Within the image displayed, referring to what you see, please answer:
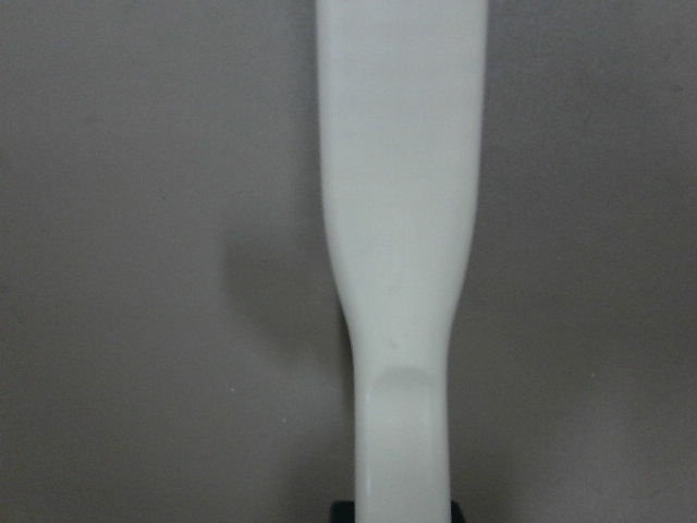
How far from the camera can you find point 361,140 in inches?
5.45

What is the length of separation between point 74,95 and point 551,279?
8.17 inches

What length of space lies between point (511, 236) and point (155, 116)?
15.1cm

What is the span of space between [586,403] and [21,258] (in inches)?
9.71

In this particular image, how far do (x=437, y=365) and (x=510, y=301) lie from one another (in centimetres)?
7.4

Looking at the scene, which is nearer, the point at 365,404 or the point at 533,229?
the point at 365,404

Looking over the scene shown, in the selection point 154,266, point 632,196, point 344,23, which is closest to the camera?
point 344,23

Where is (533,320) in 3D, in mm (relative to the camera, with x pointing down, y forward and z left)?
(24, 201, -73)

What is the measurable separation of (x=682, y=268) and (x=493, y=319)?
2.88 inches

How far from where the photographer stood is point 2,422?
0.231 meters

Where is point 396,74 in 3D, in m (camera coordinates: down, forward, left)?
(-0.050, 0.137, -0.013)

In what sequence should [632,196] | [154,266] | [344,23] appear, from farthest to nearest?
[154,266]
[632,196]
[344,23]

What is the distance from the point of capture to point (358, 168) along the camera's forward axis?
0.455 ft

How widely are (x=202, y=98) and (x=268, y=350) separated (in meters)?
0.107

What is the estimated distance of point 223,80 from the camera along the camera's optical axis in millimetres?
201

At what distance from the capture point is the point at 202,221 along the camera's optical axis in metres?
0.209

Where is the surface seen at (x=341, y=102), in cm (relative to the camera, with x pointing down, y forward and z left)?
(-4.3, 14.0, 0.2)

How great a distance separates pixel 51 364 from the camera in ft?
0.737

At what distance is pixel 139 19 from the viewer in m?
0.201

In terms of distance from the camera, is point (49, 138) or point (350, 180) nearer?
point (350, 180)

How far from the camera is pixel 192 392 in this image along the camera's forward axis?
0.721ft

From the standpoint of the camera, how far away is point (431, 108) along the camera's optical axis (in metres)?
0.138

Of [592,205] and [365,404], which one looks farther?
[592,205]
